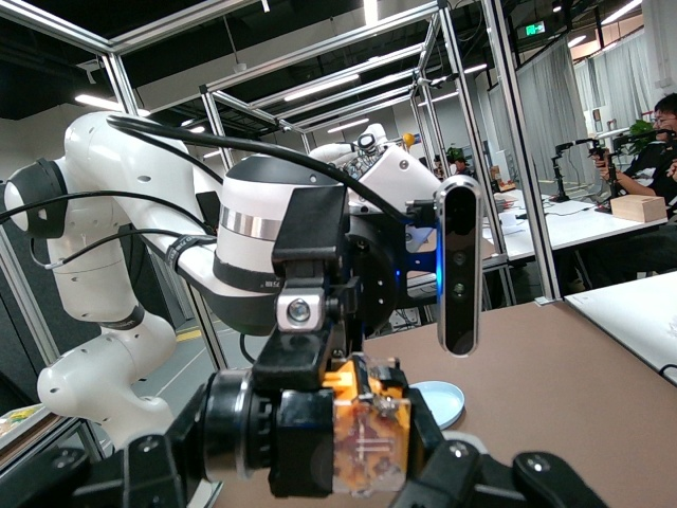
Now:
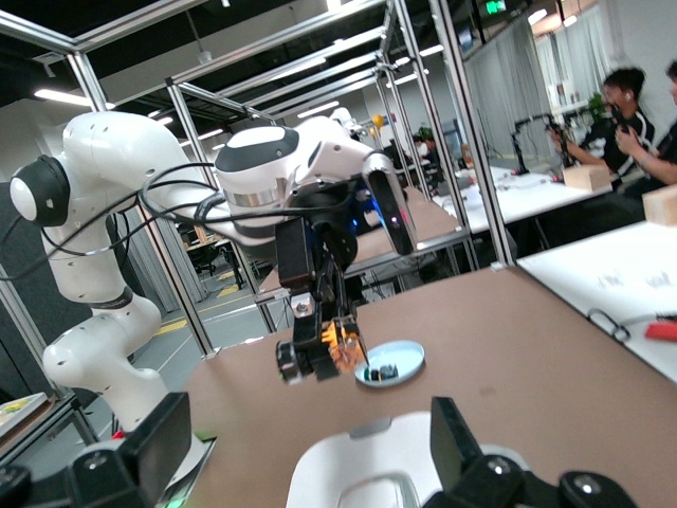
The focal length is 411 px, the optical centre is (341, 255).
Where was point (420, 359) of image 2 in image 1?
[459, 406]
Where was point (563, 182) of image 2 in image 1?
[610, 211]
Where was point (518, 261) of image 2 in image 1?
[567, 297]
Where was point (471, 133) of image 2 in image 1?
[521, 156]
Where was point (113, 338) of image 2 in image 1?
[117, 363]
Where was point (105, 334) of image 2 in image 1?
[107, 359]
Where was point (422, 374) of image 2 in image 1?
[462, 424]
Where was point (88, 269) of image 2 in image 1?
[94, 285]
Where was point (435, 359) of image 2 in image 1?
[476, 407]
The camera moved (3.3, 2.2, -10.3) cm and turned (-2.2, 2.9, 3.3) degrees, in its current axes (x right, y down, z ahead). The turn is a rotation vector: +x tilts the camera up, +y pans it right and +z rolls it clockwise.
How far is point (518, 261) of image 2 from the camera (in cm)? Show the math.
In image 1: (567, 297)
Lens distortion: small
With the camera's turn undone = (567, 297) rotated by (2.2, -2.9, -3.3) degrees = (542, 268)
Parallax in x = 542 - 518 = 24 px
Pixels from centre = 542 - 341 = 201 px
Depth = (focal length · move right - pixels from centre · move ahead) / parallax = (411 · 3.3 - 201 · (-10.3)) / 24 = (1356.3 - (-2070.3)) / 24 = 3426.6 / 24 = 142.8 cm
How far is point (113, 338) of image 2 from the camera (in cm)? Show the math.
In image 1: (117, 363)
Lens distortion: small
With the camera's turn undone = (117, 363) rotated by (2.2, -2.9, -3.3) degrees = (98, 363)
Parallax in y = 363 - 338 = 25 px
Pixels from centre = 363 - 255 = 108 px
Depth = (focal length · move down - pixels from centre · move ahead) / parallax = (411 · 2.2 - 108 · (-10.3)) / 25 = (904.2 - (-1112.4)) / 25 = 2016.6 / 25 = 80.7 cm
